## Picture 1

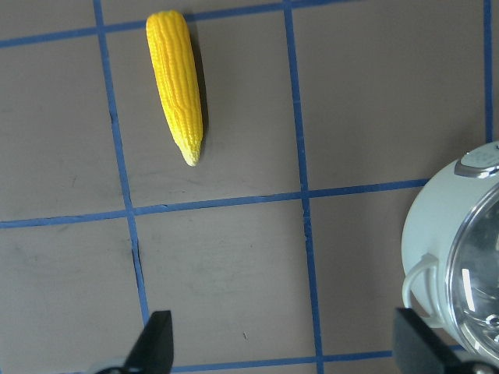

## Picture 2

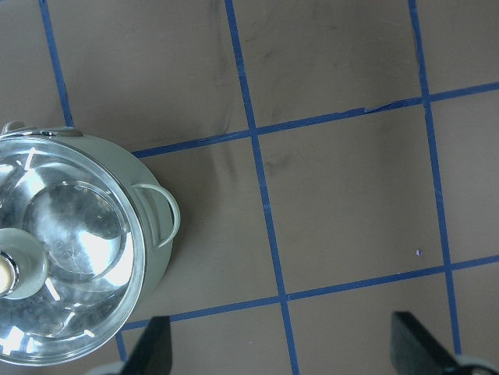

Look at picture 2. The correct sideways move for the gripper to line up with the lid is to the left.
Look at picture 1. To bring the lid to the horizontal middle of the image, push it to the left.
